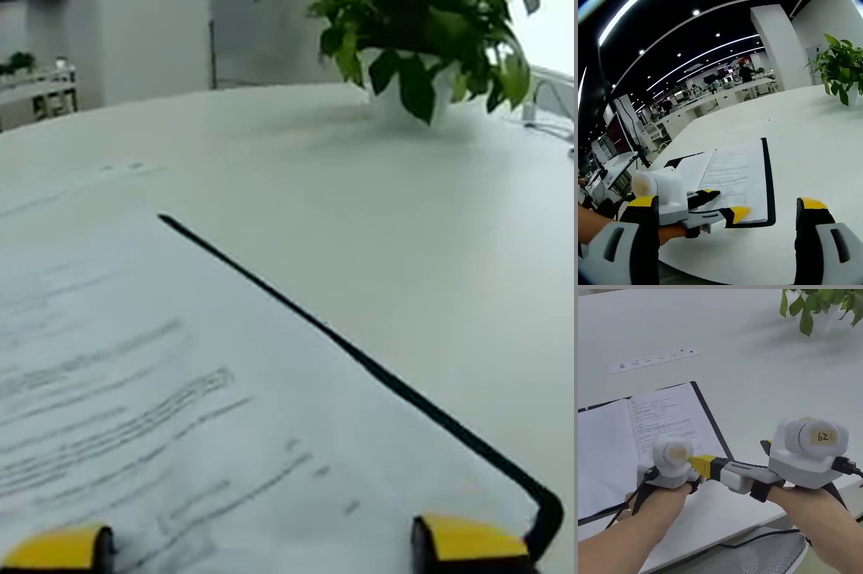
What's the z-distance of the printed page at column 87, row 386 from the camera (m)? 0.164 metres
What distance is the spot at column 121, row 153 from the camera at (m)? 0.518 metres
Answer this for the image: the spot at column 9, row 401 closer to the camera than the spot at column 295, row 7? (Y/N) Y
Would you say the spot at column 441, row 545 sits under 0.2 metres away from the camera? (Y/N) Y
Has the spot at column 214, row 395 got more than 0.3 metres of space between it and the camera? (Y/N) N
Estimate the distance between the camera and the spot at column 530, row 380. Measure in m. 0.186 metres
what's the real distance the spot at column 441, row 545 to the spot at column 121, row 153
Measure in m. 0.546 metres
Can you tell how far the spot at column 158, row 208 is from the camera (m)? 0.348 metres
